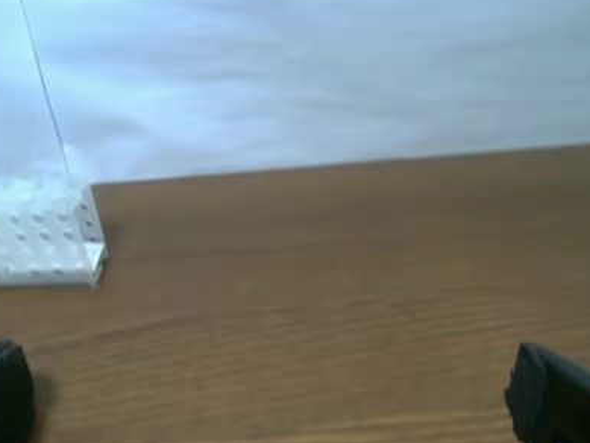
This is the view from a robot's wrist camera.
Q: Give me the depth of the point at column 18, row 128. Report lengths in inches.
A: 22.6 in.
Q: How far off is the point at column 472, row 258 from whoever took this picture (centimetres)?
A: 49.6 cm.
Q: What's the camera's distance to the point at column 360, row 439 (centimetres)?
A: 33.5 cm.
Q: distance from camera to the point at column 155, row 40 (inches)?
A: 21.3 in.
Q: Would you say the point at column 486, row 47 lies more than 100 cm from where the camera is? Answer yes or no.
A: No.
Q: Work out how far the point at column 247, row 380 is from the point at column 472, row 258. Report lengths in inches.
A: 10.1 in.
